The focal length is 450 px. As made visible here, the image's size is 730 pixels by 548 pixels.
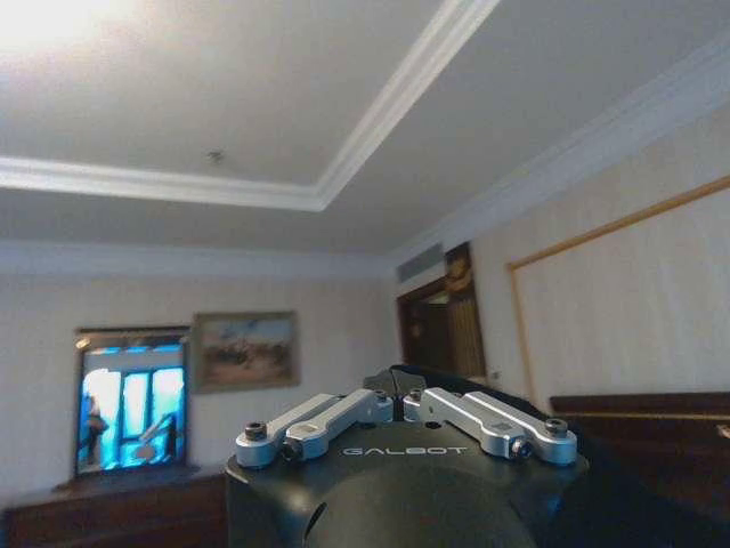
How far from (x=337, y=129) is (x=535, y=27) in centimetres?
104.0

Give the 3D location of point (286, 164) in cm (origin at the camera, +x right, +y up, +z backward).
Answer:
(-45.7, 66.3, -258.9)

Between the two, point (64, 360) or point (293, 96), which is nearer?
point (293, 96)

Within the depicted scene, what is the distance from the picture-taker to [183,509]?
8.660ft

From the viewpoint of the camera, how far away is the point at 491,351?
2.885 meters

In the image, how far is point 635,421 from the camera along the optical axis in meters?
1.949

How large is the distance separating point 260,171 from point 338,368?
179.1 cm

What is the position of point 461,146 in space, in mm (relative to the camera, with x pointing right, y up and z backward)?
(487, 684, -2303)

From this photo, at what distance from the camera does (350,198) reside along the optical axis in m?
2.812

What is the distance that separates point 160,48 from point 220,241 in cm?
183.9

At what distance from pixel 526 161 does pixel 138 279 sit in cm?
275.2

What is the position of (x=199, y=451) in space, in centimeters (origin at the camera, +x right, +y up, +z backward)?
(-118.4, -121.1, -317.7)

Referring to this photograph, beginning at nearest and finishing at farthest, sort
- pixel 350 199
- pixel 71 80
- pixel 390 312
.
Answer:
pixel 71 80 → pixel 350 199 → pixel 390 312

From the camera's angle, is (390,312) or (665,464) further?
(390,312)

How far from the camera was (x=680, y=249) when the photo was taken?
1.838m

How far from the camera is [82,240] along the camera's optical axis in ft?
10.085

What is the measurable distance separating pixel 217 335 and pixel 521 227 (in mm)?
2294

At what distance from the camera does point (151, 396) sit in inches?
122.27

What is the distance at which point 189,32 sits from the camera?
157.8 centimetres

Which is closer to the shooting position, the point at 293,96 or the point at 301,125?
the point at 293,96

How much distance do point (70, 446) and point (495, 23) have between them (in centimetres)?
333.4

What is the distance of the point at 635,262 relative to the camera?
2.010m

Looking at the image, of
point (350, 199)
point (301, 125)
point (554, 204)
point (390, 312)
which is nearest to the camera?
point (301, 125)
